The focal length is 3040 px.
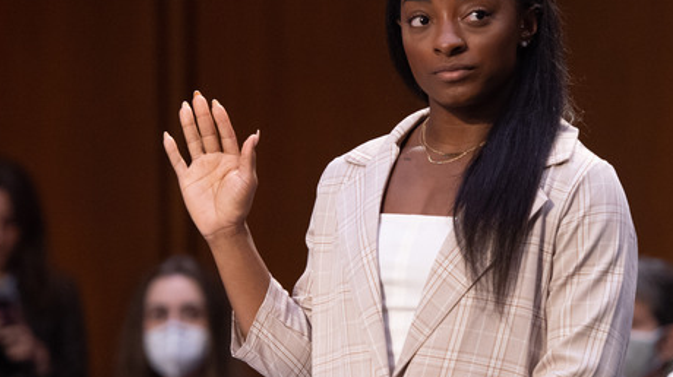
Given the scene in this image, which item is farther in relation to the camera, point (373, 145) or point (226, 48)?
point (226, 48)

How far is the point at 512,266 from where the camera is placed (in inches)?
145

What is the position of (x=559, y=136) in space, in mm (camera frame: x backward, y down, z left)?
(-3851, -66, -283)

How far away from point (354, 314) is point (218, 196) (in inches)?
10.7

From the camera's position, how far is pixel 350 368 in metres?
3.78

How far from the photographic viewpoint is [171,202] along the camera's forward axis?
12612 millimetres

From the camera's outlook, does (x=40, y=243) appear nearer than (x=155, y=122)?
Yes

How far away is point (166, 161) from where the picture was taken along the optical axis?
12.7 meters

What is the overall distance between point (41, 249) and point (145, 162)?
3.45 meters

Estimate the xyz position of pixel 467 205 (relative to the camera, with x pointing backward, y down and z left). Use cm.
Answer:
(-370, 2, -16)

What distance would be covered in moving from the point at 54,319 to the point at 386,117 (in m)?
2.95

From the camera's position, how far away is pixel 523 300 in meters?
3.68

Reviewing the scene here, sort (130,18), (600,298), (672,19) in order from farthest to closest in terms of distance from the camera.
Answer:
1. (130,18)
2. (672,19)
3. (600,298)

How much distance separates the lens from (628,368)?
8190 millimetres

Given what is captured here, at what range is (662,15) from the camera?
10.9 meters

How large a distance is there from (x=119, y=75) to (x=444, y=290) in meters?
9.31

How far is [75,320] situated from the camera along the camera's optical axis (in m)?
9.24

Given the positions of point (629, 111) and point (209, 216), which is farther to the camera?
point (629, 111)

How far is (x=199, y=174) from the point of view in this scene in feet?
13.1

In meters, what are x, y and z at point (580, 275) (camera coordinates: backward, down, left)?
(-3.67, 0.11, -0.29)

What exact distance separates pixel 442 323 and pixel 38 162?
9564mm

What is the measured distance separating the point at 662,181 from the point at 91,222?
3.01 metres

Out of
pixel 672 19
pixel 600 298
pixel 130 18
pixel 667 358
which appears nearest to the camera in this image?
pixel 600 298
